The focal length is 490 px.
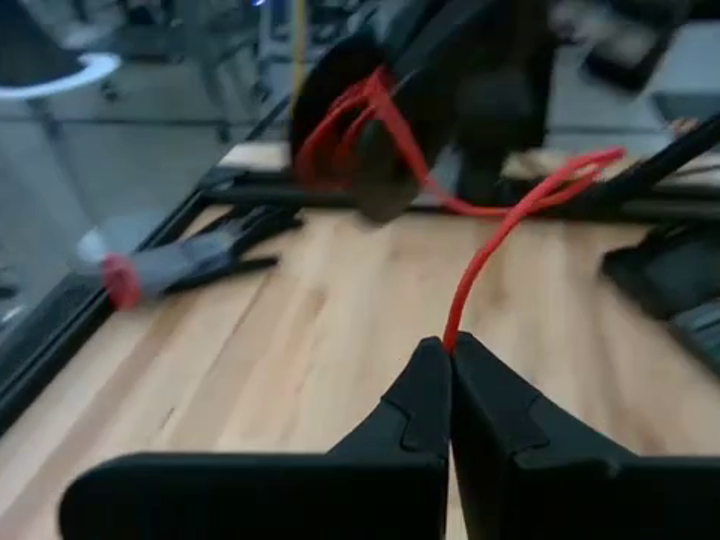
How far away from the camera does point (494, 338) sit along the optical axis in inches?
17.19

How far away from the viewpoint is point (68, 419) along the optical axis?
1.411 feet

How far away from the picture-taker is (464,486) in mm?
83

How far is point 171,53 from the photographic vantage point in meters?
3.137

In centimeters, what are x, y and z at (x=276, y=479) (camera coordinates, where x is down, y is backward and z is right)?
(1.5, -3.5, -0.6)

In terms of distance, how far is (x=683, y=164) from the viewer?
1.572 feet

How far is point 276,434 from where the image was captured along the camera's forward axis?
0.391 meters

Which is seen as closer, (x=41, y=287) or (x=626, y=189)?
(x=626, y=189)

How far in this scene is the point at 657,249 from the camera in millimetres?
485

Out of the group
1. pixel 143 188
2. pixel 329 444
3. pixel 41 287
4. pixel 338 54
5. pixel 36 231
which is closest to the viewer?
pixel 338 54

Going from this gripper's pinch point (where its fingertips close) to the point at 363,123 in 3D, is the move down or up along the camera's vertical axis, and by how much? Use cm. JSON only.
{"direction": "up", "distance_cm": 7.2}

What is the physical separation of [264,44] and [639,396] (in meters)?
2.571

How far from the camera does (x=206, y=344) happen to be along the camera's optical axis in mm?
480

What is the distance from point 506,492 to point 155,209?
8.035ft

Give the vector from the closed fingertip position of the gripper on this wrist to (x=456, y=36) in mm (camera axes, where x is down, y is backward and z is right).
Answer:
(-119, -95, 21)

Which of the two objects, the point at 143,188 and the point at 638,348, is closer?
the point at 638,348

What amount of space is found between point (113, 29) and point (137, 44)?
247 mm

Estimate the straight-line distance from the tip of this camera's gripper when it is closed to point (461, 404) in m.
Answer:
0.028

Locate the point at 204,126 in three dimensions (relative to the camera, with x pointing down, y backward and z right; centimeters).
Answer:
(-86.6, -304.3, -93.0)

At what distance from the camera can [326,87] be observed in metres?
0.175

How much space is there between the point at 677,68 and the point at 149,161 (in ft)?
10.466

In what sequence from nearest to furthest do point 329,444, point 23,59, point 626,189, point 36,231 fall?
point 329,444 → point 626,189 → point 23,59 → point 36,231

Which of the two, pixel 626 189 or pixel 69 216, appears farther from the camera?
pixel 69 216

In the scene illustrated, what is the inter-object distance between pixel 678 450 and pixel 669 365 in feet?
0.271

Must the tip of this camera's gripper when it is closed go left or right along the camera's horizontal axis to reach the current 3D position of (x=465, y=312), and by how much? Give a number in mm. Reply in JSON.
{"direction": "right", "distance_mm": 84}

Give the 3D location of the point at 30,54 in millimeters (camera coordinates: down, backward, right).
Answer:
(-666, -1599, -1013)

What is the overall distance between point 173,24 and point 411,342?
3.441m
